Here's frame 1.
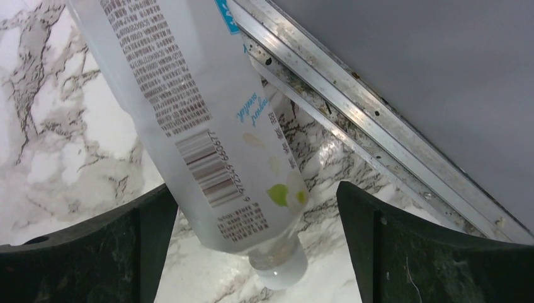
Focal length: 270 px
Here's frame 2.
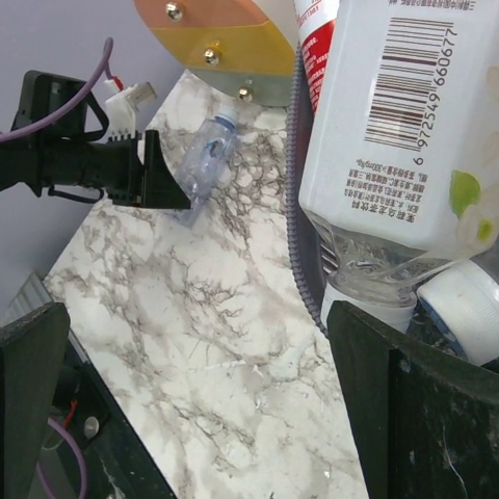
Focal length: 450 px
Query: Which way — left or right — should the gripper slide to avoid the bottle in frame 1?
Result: Right
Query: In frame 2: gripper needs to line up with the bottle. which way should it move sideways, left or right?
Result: Right
